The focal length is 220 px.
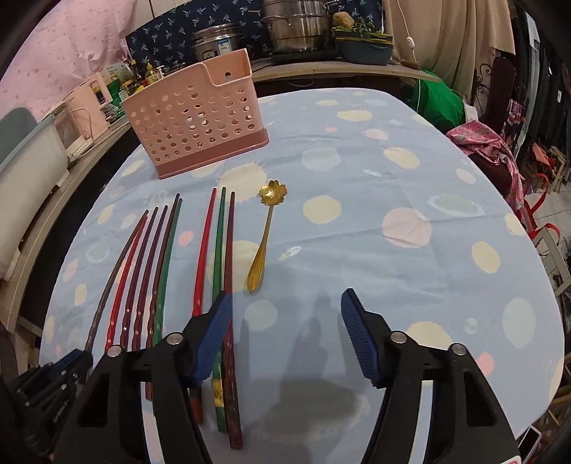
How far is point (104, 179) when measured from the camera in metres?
0.51

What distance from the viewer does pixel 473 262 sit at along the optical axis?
14.0 centimetres

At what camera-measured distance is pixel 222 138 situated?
27.3 centimetres

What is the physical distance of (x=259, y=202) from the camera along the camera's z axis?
22.2 cm

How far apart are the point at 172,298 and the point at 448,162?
1.155 ft

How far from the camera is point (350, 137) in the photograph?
27.2 centimetres

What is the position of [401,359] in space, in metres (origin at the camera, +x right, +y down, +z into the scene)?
(0.039, 0.041, 0.060)

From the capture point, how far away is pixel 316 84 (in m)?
0.66

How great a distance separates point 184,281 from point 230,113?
217 millimetres

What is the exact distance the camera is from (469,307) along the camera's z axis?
120mm

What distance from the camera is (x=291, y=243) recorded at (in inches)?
7.27

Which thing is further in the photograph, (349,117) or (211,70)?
(349,117)

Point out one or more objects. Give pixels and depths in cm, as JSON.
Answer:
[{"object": "gold spoon", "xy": [266, 236], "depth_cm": 19.5}]

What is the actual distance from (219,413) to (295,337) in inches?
2.99

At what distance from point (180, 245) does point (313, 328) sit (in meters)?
0.15

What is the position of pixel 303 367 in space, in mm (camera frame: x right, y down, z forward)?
(11, 82, 125)

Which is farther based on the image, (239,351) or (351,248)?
(351,248)

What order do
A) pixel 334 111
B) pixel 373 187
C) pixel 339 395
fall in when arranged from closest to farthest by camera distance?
pixel 339 395
pixel 373 187
pixel 334 111
